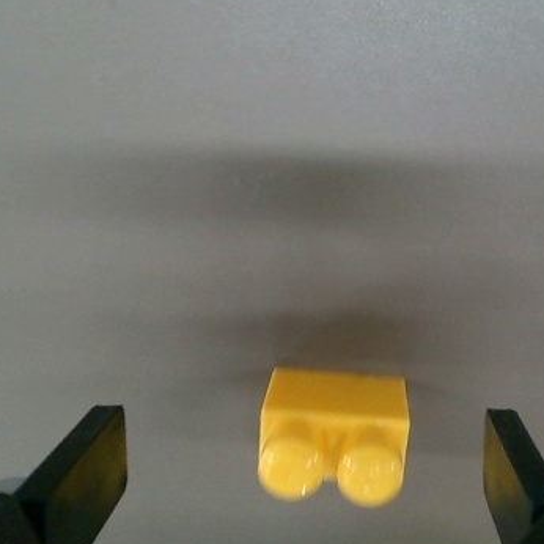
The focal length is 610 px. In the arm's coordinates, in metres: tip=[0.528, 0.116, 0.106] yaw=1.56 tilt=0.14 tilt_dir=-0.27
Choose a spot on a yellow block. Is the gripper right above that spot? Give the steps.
Yellow block: pixel (332, 425)
Where the gripper would land: (332, 274)
Error right in the picture ≈ 0.001 m
Error up in the picture ≈ -0.052 m
Picture right, in the arm's axes = (cos(yaw), sin(yaw)) = (cos(1.56), sin(1.56)) = (0.011, 1.000)
Picture up, in the arm's axes = (-sin(yaw), cos(yaw)) = (-1.000, 0.011)
Move = error right * picture right + error up * picture up = 0.001 * (0.011, 1.000) + (-0.052) * (-1.000, 0.011) = (0.052, 0.000) m
New position = tip + move = (0.528, 0.116) + (0.052, 0.000) = (0.580, 0.116) m
Length of the move = sqrt(0.052^2 + 0.000^2) = 0.052 m
Lined up (within 0.02 m)? 0.052 >= 0.02, so no
